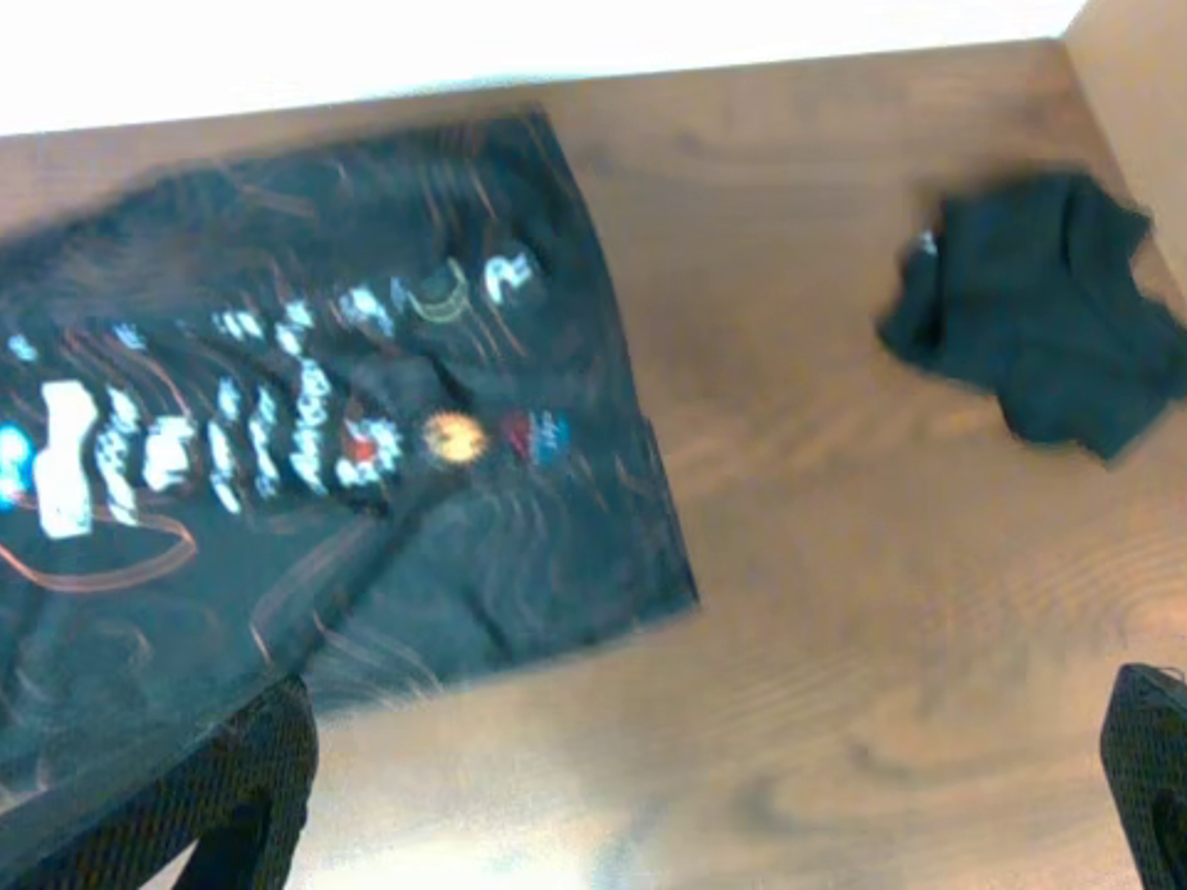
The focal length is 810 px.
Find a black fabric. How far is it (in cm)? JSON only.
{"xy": [1025, 320], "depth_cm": 55.7}
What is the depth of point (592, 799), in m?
0.468
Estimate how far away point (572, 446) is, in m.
0.533
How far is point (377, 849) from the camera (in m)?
0.440
